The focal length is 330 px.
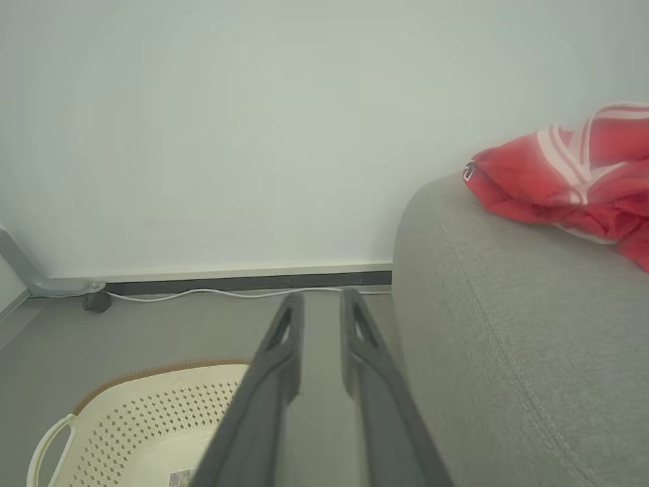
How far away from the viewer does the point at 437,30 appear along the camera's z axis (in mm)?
575

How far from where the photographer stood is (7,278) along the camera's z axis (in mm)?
798

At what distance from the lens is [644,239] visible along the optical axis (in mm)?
270

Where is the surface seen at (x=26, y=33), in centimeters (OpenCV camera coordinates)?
(-53.6, -38.0, 58.1)

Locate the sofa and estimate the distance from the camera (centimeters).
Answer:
[561,371], 22.3 centimeters

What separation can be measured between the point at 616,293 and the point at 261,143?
0.61 m

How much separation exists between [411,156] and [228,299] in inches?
22.25

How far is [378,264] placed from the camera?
846 mm

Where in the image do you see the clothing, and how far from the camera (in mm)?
(629, 176), 261 mm

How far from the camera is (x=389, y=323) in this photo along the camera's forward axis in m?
0.73

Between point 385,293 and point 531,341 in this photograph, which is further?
point 385,293

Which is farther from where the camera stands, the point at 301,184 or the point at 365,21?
the point at 301,184

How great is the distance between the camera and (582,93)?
0.62 m

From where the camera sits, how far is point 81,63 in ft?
2.00

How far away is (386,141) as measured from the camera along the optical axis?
26.72 inches

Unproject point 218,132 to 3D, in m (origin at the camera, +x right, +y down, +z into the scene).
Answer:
(-0.214, -0.222, 0.677)

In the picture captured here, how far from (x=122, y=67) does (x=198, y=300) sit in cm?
54.2

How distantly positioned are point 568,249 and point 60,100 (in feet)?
2.85

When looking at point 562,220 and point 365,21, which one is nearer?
point 562,220
